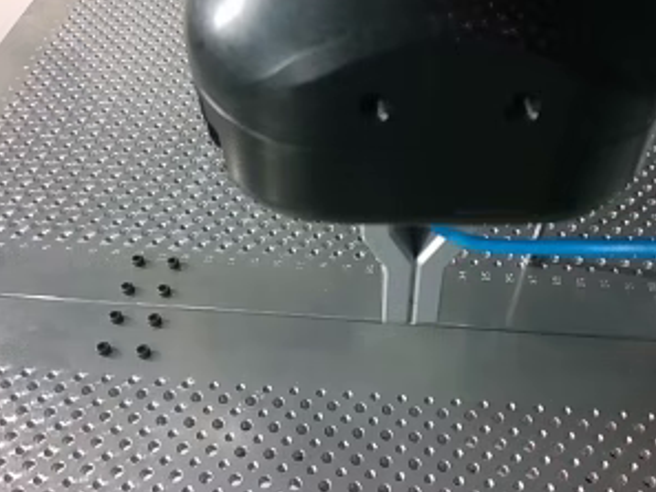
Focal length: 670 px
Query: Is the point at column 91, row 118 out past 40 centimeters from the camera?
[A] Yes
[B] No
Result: [A] Yes
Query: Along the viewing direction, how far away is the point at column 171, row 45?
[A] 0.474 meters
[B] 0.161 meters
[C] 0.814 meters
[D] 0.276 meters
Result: [C] 0.814 meters
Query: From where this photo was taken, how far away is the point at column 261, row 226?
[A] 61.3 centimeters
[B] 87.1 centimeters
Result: [A] 61.3 centimeters
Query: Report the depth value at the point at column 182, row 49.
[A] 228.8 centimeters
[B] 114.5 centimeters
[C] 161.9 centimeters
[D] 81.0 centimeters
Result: [D] 81.0 centimeters
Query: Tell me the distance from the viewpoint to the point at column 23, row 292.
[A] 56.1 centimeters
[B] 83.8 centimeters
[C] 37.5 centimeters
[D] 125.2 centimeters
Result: [A] 56.1 centimeters
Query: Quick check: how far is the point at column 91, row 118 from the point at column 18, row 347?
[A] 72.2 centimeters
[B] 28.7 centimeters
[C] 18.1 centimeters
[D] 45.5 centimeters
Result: [B] 28.7 centimeters
